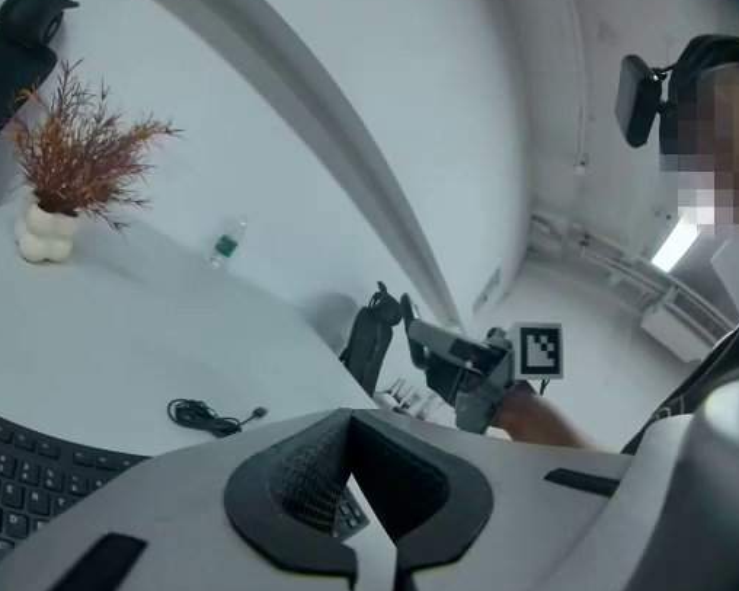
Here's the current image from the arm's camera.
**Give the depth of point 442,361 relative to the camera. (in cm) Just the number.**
27.7

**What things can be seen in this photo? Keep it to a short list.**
Vase with reddish plant, plastic bottle, coiled cable, keyboard, grippers, person

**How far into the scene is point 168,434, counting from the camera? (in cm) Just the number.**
15.0

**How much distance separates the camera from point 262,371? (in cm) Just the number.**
39.1

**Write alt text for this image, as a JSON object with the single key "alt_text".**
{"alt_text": "Fisheye view past a gripper's black jaws to a white desk, with a person at the right holding another gripper."}

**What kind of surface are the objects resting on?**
A white desk or tabletop

